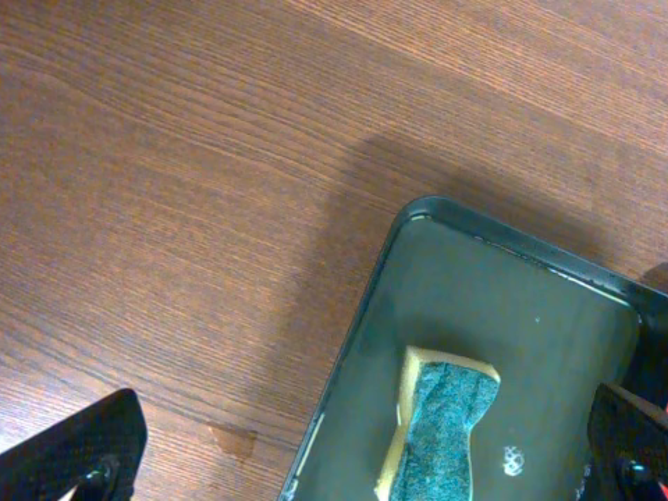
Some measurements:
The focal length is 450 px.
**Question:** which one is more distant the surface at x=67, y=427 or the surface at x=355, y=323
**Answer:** the surface at x=355, y=323

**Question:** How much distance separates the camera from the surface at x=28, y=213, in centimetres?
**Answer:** 29.8cm

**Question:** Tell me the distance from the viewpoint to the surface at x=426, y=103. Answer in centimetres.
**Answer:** 29.7cm

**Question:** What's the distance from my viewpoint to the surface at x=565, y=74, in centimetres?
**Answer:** 29.7cm

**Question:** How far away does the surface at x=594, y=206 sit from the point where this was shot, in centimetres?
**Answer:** 29.2cm

